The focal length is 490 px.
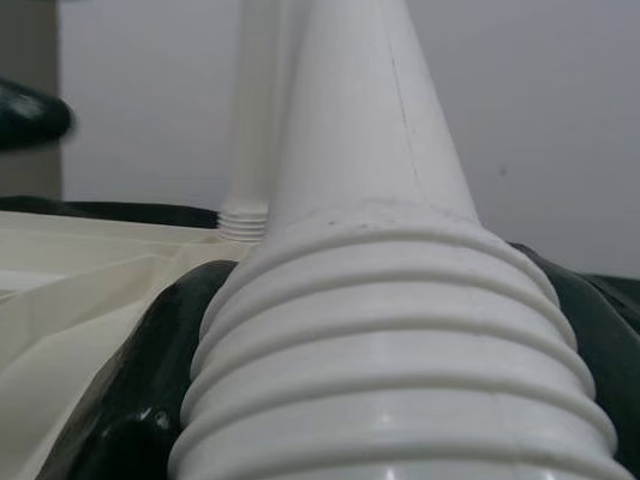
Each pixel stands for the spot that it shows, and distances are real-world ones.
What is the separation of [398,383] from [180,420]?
2.7 cm

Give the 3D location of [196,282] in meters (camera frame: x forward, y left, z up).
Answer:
(0.074, 0.019, -0.006)

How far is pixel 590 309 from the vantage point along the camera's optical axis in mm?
69

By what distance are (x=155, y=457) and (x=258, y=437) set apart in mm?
16

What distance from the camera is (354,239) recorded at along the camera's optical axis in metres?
0.059

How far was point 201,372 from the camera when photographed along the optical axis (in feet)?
0.201

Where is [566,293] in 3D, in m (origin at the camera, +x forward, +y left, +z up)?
(0.070, -0.035, -0.008)

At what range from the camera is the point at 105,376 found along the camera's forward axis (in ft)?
0.210

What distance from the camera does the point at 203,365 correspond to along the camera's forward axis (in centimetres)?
6.2

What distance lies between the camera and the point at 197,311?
0.069m

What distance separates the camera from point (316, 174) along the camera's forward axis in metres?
0.065

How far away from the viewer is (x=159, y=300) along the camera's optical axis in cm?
7.2

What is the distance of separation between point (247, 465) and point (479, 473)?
0.024 metres

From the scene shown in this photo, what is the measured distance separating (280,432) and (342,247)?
0.072 feet

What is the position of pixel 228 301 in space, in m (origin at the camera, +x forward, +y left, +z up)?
(0.063, 0.012, -0.008)

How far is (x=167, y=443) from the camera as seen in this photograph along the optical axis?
60mm
